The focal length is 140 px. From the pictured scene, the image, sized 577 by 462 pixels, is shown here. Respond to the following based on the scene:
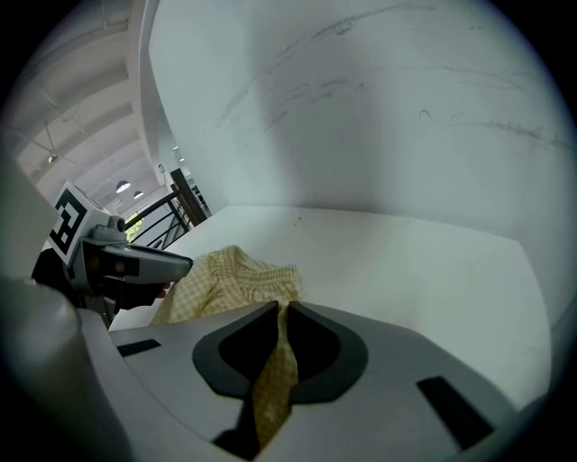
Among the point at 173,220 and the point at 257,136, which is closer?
the point at 257,136

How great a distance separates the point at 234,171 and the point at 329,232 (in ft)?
1.209

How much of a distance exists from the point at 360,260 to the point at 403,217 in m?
0.110

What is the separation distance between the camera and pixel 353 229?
0.634 feet

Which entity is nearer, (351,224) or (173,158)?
(351,224)

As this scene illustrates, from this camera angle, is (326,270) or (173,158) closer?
(326,270)

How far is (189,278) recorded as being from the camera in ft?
0.453

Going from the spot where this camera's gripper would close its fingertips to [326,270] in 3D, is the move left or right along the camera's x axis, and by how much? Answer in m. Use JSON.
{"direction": "right", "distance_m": 0.055}

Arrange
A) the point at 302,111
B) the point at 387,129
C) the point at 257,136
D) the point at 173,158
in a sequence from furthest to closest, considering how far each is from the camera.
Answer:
the point at 173,158 > the point at 257,136 > the point at 302,111 > the point at 387,129

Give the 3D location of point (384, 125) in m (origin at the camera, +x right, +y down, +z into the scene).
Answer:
(0.122, -0.137, 0.120)

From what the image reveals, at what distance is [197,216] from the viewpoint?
191.3cm

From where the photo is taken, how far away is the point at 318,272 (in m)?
0.157

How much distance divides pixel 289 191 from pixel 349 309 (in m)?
0.261

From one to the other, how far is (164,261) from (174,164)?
5.048 m

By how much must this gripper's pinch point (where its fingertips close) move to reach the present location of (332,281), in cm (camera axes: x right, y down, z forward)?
(5.7, -0.2, 3.5)

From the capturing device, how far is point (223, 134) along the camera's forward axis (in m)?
0.327

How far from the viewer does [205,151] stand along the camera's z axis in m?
0.455

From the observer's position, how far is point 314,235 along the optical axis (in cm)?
21.6

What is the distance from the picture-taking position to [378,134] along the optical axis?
13.2 centimetres

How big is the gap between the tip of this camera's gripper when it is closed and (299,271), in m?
0.067

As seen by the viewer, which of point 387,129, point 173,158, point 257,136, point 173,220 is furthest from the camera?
point 173,158

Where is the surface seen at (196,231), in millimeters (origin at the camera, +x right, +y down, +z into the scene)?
(-351, -15, 467)

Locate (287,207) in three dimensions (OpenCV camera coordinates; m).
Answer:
(0.001, -0.069, 0.337)

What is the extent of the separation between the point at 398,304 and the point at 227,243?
314mm

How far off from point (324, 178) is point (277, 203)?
162 millimetres

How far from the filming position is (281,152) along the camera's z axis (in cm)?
24.8
